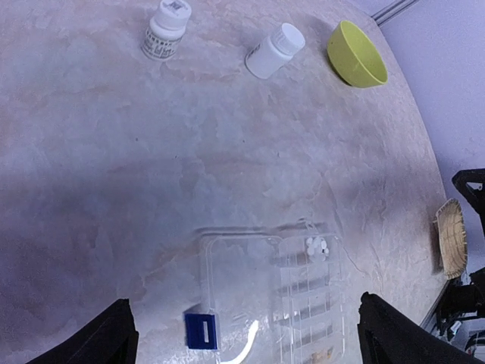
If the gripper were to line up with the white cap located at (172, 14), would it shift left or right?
Left
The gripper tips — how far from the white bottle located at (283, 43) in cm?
About 21.5 cm
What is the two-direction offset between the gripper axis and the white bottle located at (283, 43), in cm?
3.6 cm right, then 10.3 cm up
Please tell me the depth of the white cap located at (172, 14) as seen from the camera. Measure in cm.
About 16.0 cm
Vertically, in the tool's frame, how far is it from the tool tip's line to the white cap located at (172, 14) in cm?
12.3 cm up
